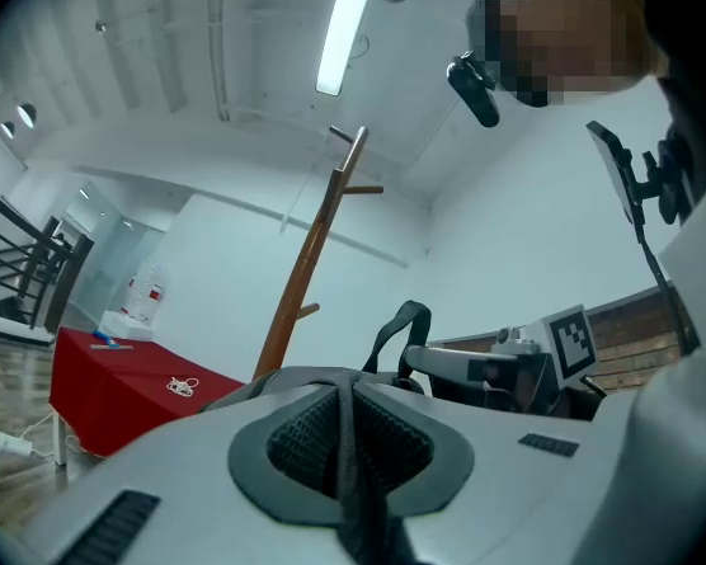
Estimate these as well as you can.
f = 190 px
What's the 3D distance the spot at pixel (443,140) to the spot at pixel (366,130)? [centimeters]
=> approx. 158.7 centimeters
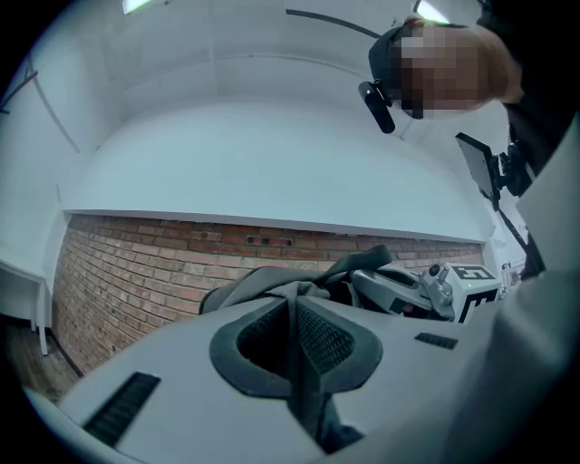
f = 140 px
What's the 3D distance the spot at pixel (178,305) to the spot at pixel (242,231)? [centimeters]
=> approx. 48.7 centimeters
